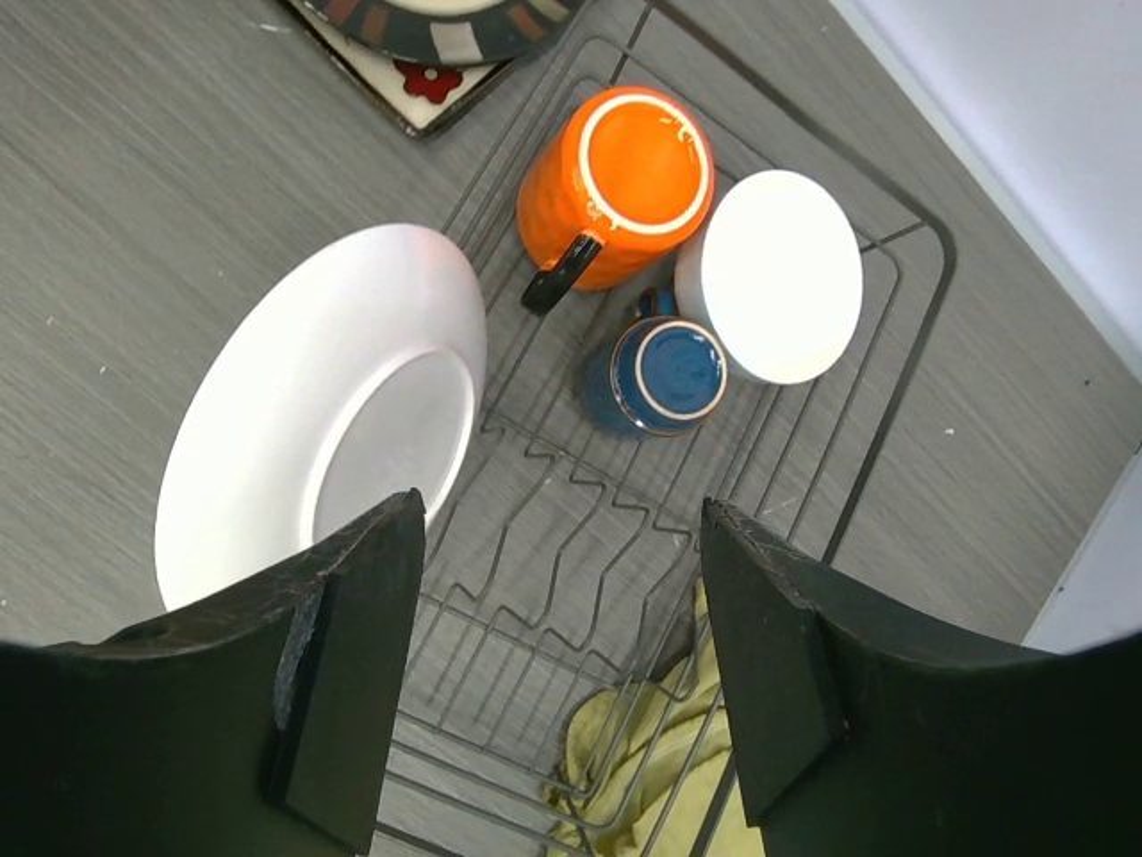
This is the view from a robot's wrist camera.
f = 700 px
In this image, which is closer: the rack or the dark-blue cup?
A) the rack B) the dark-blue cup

B) the dark-blue cup

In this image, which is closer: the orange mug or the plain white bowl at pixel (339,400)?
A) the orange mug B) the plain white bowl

B) the plain white bowl

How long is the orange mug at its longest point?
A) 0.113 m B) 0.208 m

A) 0.113 m

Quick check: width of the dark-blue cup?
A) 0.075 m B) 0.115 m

A) 0.075 m

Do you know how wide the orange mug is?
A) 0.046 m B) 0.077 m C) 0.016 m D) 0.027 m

B) 0.077 m

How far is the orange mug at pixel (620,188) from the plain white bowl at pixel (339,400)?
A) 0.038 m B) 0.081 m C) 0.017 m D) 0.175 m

D) 0.175 m

